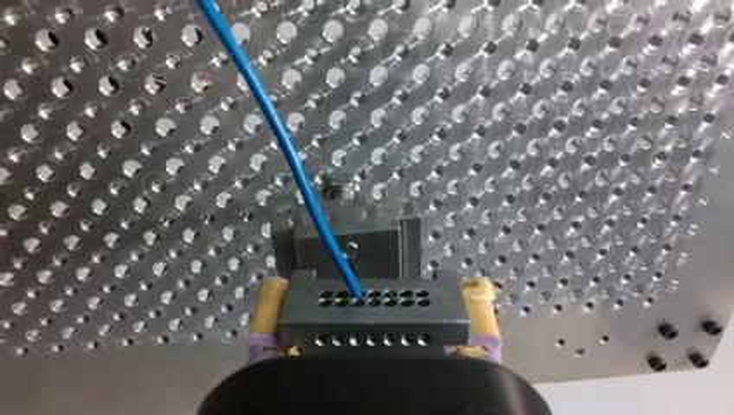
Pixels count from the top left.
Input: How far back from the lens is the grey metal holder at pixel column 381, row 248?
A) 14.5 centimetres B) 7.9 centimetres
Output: A
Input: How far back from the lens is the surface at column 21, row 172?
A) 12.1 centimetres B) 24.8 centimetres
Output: B
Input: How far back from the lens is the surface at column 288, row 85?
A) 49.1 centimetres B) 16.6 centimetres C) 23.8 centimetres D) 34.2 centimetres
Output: C
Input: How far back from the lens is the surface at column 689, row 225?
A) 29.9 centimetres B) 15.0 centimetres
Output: A
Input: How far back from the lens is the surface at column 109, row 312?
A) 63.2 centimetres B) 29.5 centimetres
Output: B
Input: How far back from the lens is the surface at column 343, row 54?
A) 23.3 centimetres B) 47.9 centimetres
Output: A
